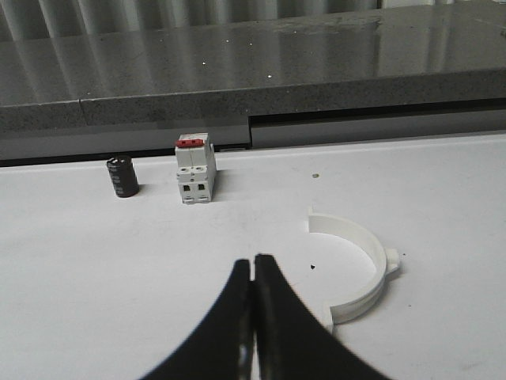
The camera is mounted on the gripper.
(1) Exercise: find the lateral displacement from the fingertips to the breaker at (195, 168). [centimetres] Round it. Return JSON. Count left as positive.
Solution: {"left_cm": 7}
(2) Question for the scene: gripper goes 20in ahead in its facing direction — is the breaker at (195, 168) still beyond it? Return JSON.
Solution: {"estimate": false}
